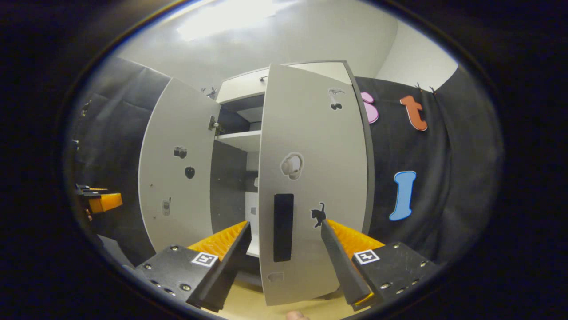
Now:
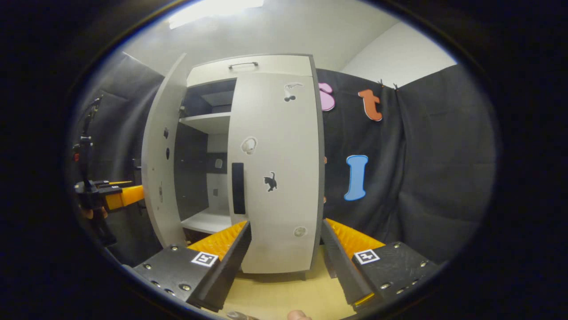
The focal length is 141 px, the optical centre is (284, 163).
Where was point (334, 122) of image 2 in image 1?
[380, 136]
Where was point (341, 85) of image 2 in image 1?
[381, 92]
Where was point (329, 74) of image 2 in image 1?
[366, 81]
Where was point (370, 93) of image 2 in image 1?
[411, 99]
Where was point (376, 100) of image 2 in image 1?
[418, 107]
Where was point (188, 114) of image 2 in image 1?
[224, 132]
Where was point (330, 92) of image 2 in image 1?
[371, 102]
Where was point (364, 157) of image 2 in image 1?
[412, 173]
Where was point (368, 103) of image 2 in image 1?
[412, 111]
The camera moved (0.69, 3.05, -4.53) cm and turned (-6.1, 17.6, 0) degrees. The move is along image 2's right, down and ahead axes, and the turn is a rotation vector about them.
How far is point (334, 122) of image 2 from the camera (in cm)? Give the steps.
Same point in image 1: (380, 136)
Lens distortion: too large to triangulate
Depth: about 72.7 cm
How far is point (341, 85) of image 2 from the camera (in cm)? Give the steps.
Same point in image 1: (381, 92)
Lens distortion: too large to triangulate
Depth: about 72.1 cm
